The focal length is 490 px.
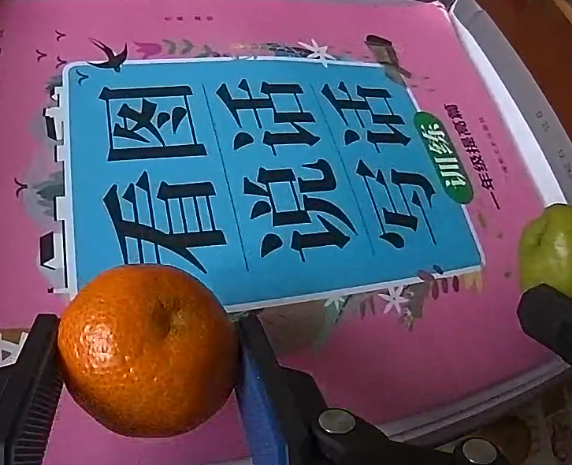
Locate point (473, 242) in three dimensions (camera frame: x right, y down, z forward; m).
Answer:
(0.085, 0.005, 0.208)

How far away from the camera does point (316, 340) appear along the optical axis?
162mm

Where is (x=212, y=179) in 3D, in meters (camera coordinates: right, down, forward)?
(-0.027, -0.020, 0.178)

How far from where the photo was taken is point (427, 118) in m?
0.235

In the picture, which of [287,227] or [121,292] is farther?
[287,227]

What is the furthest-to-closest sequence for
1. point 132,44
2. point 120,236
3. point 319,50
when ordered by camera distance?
point 319,50
point 132,44
point 120,236

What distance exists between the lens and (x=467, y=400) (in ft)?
0.561

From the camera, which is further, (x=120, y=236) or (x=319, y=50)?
(x=319, y=50)

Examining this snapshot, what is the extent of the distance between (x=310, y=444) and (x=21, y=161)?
5.52 inches

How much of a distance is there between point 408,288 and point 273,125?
8.5 cm

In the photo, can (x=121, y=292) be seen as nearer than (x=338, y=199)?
Yes

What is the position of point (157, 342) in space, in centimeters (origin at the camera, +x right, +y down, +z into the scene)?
(-2.5, 2.3, 9.5)

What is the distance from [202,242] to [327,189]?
5.6 centimetres

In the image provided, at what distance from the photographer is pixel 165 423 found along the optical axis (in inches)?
3.76

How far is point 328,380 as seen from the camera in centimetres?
15.7

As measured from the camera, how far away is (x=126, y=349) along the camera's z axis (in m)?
0.092

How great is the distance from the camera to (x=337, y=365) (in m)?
0.161

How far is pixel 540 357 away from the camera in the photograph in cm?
19.2

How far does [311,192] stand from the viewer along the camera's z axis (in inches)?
7.43

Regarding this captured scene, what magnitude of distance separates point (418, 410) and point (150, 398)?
0.108 m

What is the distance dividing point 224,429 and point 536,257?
0.125 m

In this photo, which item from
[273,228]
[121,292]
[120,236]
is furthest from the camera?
[273,228]

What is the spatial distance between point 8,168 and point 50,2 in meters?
0.099
